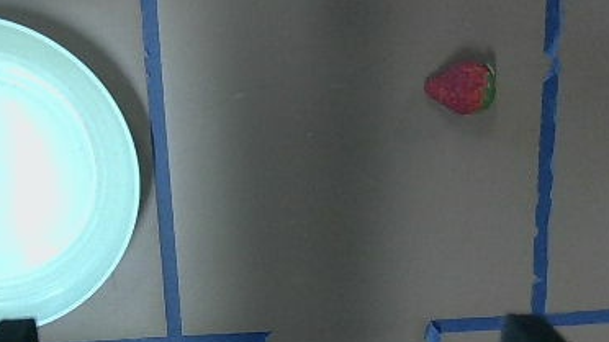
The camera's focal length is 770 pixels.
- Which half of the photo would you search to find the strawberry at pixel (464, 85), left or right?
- Right
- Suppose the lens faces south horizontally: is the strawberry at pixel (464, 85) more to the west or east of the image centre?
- West
